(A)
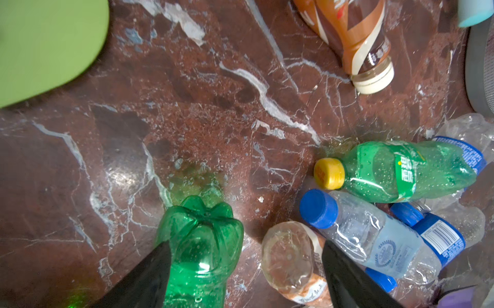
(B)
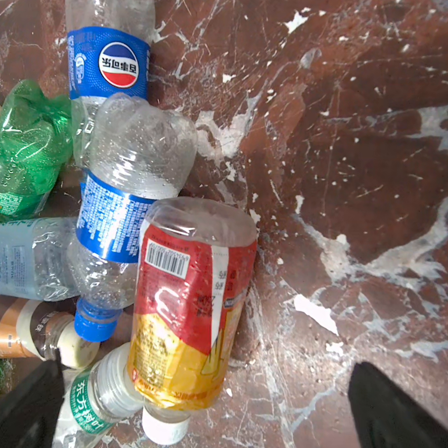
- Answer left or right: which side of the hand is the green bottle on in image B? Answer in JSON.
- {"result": "left"}
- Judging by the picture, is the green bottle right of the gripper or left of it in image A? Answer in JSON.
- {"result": "right"}
